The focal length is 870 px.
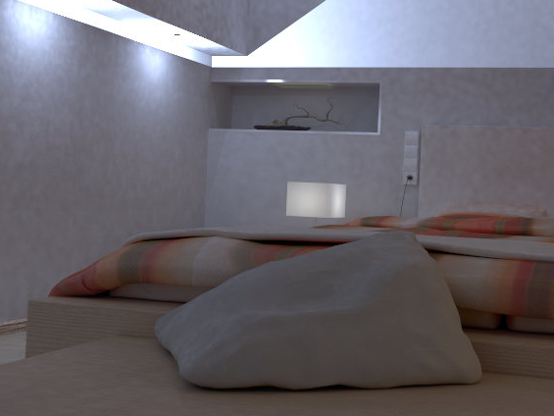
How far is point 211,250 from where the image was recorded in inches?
72.5

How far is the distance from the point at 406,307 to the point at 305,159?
3472 mm

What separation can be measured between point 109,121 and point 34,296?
0.91 metres

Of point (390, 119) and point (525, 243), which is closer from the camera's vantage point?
point (525, 243)

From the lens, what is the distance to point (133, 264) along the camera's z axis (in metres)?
1.86

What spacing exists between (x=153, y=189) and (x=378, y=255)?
3.11 m

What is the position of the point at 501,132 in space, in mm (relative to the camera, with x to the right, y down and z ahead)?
(1143, -382, 4344)

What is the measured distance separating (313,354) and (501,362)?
38 centimetres

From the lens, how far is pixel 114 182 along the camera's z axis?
13.8 feet

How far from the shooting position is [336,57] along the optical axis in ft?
15.7

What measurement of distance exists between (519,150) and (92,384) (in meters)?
3.38

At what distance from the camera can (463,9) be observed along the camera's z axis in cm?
452

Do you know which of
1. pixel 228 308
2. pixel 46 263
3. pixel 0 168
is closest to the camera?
pixel 228 308

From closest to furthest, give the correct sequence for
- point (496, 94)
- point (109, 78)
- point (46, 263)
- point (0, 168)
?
point (0, 168)
point (46, 263)
point (109, 78)
point (496, 94)

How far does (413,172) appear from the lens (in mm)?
4607

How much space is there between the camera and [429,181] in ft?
14.7

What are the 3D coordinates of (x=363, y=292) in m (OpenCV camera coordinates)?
(0.14, 0.14, 1.43)

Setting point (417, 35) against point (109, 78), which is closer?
point (109, 78)

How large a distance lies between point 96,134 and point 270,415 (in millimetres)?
3049

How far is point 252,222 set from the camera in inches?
196

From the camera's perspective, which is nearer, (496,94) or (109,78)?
(109,78)

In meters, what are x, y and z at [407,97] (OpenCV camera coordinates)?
(0.70, -0.60, 4.64)

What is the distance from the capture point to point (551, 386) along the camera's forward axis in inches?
55.1
